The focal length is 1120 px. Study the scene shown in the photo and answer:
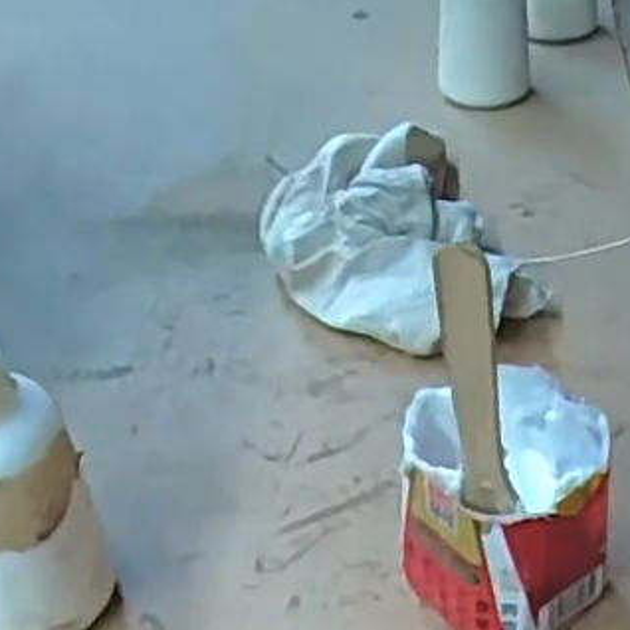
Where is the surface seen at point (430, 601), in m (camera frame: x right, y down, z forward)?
(0.043, 0.106, 0.408)

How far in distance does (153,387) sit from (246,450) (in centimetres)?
6.9

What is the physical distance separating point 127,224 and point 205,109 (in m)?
0.230

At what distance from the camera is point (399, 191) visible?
0.569 m

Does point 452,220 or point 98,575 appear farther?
point 452,220

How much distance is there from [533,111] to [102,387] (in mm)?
369

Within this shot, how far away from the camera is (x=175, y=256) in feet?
2.062

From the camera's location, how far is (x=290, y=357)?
552mm

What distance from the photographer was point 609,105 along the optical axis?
75.9 centimetres

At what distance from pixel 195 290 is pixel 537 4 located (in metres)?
0.412

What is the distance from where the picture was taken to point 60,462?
1.278ft

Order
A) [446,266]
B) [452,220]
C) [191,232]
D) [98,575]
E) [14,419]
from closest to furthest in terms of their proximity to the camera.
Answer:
[446,266] < [14,419] < [98,575] < [452,220] < [191,232]

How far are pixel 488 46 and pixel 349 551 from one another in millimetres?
451

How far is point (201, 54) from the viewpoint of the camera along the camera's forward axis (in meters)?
0.867

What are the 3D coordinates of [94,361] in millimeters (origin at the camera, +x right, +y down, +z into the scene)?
(-107, 23, 557)

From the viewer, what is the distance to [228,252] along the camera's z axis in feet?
2.049

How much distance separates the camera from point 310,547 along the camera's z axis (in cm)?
45.1

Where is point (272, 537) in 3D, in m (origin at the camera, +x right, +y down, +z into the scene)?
(-0.017, 0.091, 0.457)

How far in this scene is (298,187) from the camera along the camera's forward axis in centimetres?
60.5

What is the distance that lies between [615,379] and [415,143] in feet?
0.685

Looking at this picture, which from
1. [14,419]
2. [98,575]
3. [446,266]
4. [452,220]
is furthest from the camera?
[452,220]

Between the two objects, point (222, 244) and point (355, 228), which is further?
point (222, 244)

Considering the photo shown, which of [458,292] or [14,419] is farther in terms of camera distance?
[14,419]
